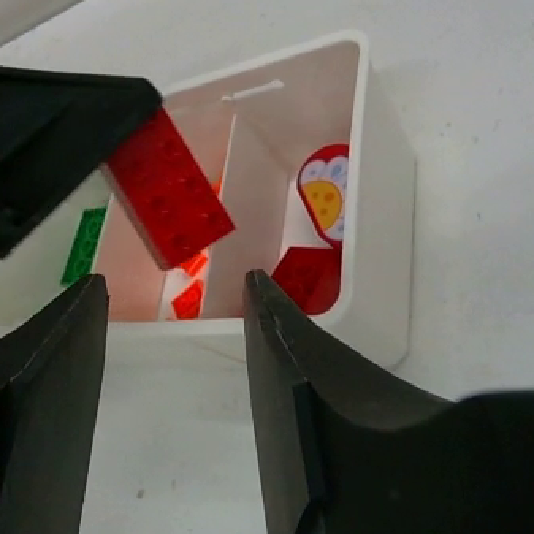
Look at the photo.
What's the remaining forward stroke to the red lego at x=170, y=203?
Options: 12.4 cm | 7.2 cm
=> 7.2 cm
Verify: TCP axis passes within 3 cm of the red lego at x=170, y=203.
Options: No | Yes
=> No
